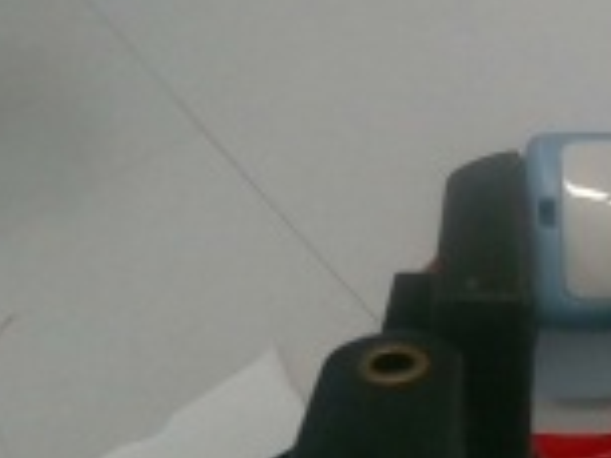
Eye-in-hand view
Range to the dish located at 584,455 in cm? 18.1 centimetres
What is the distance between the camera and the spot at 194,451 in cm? 22.7 centimetres
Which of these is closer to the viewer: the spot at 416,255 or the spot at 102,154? the spot at 416,255
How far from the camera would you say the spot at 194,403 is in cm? 23.7 centimetres
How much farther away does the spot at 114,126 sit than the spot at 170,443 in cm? 9.7 centimetres
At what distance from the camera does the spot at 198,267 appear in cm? 26.9 centimetres
